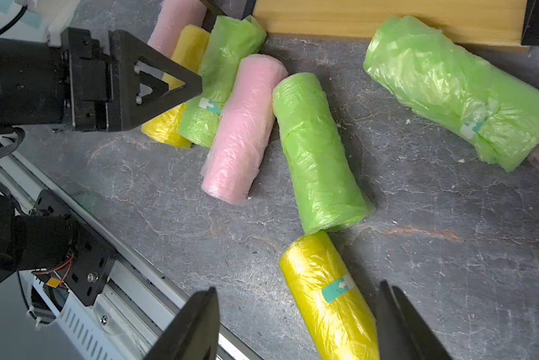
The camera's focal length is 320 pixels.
How far does the TCP still need to travel forward to reach the level of the lone yellow roll at (318, 278), in inches? Answer in a sentence.
=> The forward distance from the fingertips along the tool axis to the lone yellow roll at (318, 278) is 4.4 inches.
What's the sideways correction so the jaws line up with the lone yellow roll at (318, 278), in inches? Answer in a sentence.
=> In the left-right direction, the lone yellow roll at (318, 278) is displaced from the claw by 0.7 inches to the right.
